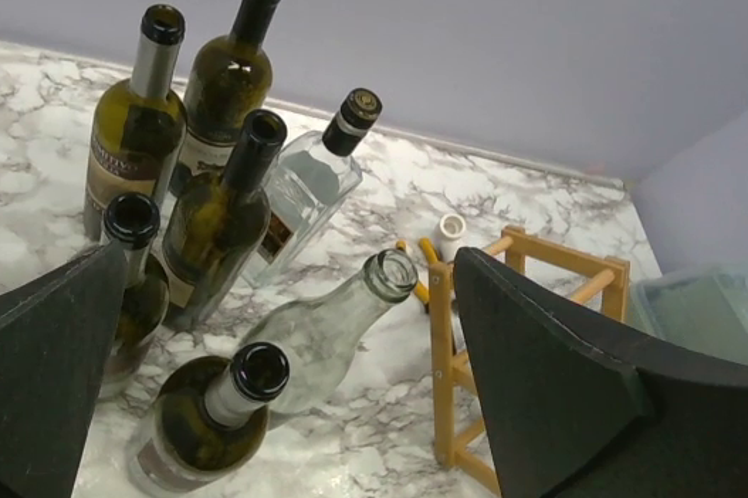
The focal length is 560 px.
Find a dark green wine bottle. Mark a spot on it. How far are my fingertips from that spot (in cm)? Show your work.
Where the fingertips would meet: pixel (288, 259), depth ≈ 14.9 cm
Dark green wine bottle: pixel (203, 426), depth ≈ 32.8 cm
Forward = object depth - fingertip depth = 32.8 - 14.9 = 17.9 cm
Right of the fingertips ≈ -5.9 cm
Down from the fingertips ≈ 12.2 cm
Straight-line distance = √(forward² + right² + down²) = √(17.9² + (-5.9)² + 12.2²) = 22.5 cm
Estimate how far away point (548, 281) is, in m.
0.794
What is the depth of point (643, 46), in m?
0.734
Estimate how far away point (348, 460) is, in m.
0.554
